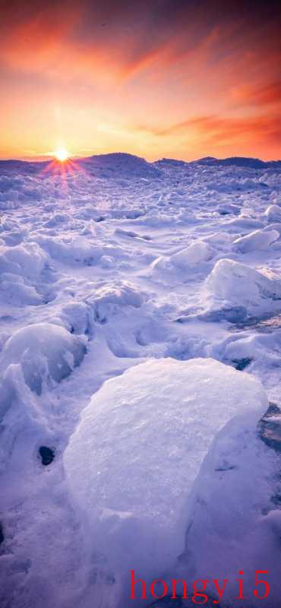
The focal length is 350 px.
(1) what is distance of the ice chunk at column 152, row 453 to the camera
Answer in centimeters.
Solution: 107.8
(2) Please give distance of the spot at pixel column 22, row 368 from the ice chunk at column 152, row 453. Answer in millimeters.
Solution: 713
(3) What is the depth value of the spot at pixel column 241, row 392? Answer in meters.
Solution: 1.262
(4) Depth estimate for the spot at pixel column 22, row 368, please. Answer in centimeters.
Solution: 150.2
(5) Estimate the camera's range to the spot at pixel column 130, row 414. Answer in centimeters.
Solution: 121.5
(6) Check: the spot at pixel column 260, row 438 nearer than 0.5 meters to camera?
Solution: No
